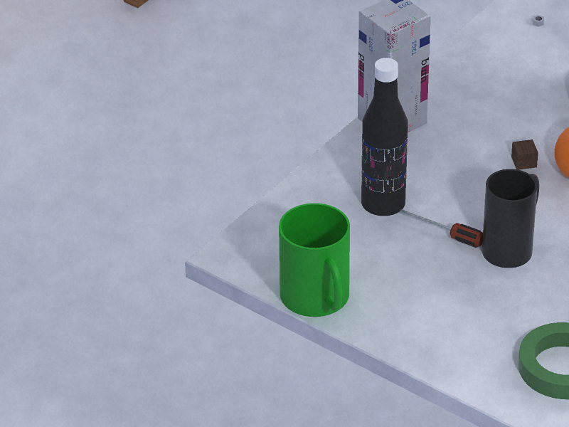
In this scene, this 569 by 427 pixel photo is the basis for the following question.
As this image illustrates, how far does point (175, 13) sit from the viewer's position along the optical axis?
5.148 metres

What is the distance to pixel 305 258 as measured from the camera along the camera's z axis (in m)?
2.980

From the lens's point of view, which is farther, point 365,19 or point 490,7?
point 490,7

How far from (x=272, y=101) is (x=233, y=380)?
2.708 feet

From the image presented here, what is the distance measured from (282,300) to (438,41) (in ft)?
6.829

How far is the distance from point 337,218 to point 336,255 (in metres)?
0.066

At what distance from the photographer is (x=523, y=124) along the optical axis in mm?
3343

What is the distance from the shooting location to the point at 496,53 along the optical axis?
3470 mm

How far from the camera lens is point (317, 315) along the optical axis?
304.1 cm

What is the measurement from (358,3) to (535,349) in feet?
7.543

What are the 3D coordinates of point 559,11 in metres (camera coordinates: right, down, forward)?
(0.411, -0.302, 3.549)

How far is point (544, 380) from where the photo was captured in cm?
291.6

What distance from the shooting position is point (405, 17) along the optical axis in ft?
10.572

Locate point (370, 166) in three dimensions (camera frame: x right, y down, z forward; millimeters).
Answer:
(114, -63, 3146)

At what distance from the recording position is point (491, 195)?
3.048 meters

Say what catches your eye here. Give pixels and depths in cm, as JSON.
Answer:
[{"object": "box", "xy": [401, 44], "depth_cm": 321.8}, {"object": "screwdriver", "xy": [456, 231], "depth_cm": 313.8}]

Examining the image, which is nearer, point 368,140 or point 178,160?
point 368,140

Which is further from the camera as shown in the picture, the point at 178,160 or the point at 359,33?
the point at 178,160
